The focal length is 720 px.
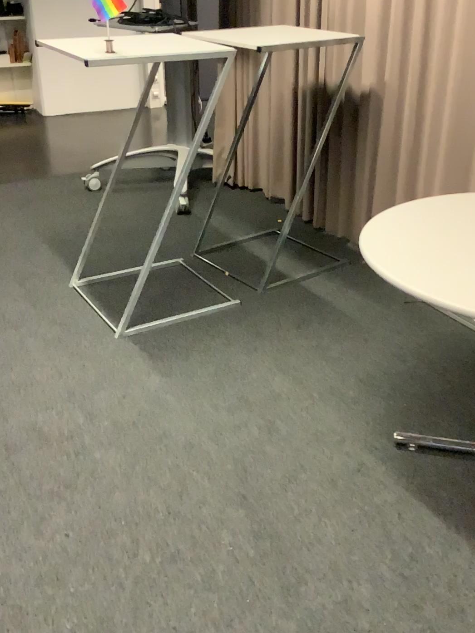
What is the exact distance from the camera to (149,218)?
424cm

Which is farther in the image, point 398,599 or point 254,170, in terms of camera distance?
point 254,170

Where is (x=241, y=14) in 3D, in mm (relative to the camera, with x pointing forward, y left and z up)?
(4145, -22, 1752)

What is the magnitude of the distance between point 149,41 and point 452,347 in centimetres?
174

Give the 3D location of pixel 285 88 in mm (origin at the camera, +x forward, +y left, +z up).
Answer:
(4144, -278, 1318)

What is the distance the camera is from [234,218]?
4.29 m

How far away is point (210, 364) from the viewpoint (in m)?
2.81

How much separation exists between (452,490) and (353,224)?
2013 millimetres

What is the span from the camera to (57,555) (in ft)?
6.37

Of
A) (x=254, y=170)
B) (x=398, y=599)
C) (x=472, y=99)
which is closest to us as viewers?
(x=398, y=599)

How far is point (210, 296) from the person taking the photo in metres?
3.32

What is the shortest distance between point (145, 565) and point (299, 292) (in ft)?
5.66

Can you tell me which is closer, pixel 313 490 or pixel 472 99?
pixel 313 490

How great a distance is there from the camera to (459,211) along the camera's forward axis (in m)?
2.19

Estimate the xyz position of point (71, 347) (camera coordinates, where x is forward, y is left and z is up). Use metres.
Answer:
(2.93, 0.67, -0.12)

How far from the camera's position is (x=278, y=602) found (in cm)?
179

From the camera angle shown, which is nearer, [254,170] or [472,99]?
[472,99]

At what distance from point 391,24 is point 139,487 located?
2321mm

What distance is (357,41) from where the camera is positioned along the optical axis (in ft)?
10.5

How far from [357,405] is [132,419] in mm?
785

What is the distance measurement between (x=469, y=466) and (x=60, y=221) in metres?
2.83

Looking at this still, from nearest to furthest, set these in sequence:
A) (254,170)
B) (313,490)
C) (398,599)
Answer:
(398,599)
(313,490)
(254,170)

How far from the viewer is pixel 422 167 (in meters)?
3.29
